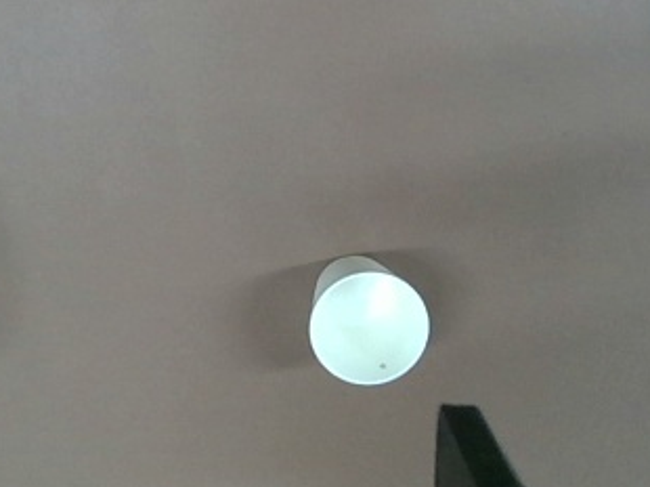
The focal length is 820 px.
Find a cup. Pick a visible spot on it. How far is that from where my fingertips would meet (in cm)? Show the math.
Where the fingertips would meet: at (196, 448), depth ~ 16.4 cm
Cup: at (370, 320), depth ~ 53.0 cm
Ahead = object depth - fingertip depth = 53.0 - 16.4 = 36.6 cm
Right of the fingertips ~ 9.0 cm
Down from the fingertips ~ 5.4 cm
Total distance = sqrt(ahead**2 + right**2 + down**2) = sqrt(36.6**2 + 9.0**2 + 5.4**2) = 38.1 cm
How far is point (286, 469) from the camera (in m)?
0.631
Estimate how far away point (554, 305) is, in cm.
61.4
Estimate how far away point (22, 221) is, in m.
0.610
